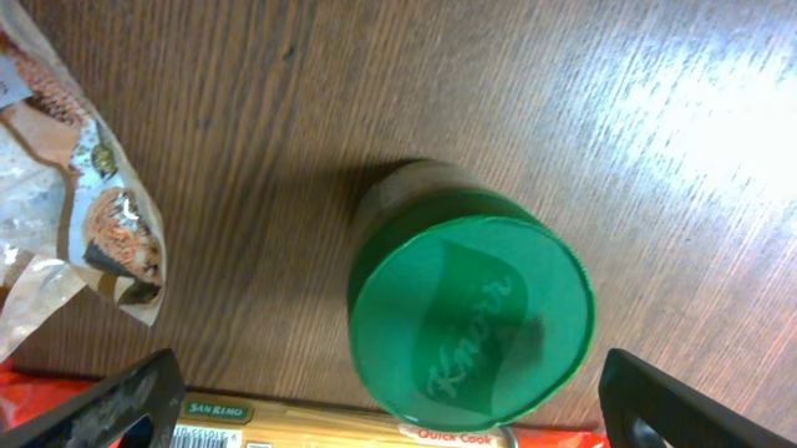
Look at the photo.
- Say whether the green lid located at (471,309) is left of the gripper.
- no
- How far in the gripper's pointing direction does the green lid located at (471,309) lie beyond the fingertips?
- About 15 millimeters.
